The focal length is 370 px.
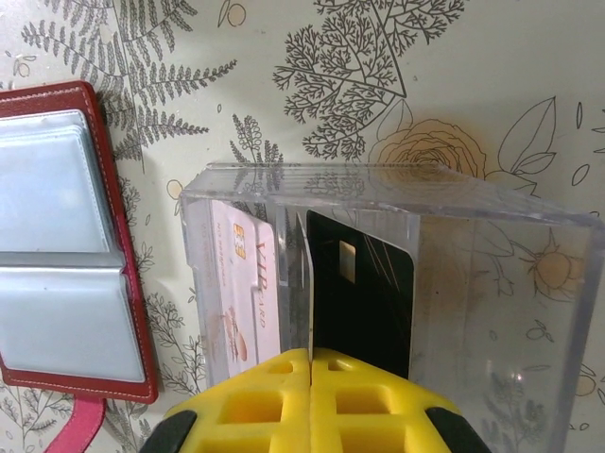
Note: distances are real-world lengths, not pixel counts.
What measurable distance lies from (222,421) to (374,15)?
0.125m

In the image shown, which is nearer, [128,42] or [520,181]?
[520,181]

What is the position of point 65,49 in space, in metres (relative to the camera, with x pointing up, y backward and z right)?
(0.075, -0.155, -0.102)

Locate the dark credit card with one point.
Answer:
(364,302)

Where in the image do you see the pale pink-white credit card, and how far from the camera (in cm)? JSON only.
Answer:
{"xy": [237, 284], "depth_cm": 13.5}

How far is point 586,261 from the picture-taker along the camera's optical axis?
0.412 ft

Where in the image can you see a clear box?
(492, 284)

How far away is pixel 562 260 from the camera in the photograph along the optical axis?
127mm

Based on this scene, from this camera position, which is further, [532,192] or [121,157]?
[121,157]

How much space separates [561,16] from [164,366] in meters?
0.217

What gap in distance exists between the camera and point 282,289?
0.106 m

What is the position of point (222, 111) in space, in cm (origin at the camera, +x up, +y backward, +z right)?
(4.5, -14.5, -3.2)

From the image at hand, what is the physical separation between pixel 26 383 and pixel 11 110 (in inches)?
6.03

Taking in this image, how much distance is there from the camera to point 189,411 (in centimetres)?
6.2

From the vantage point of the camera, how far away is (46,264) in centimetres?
18.2

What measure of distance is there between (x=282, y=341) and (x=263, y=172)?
0.062 meters

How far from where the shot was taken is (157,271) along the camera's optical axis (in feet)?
0.572

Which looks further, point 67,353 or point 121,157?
point 67,353

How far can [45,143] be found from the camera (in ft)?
0.520

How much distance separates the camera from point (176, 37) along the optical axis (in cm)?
14.1
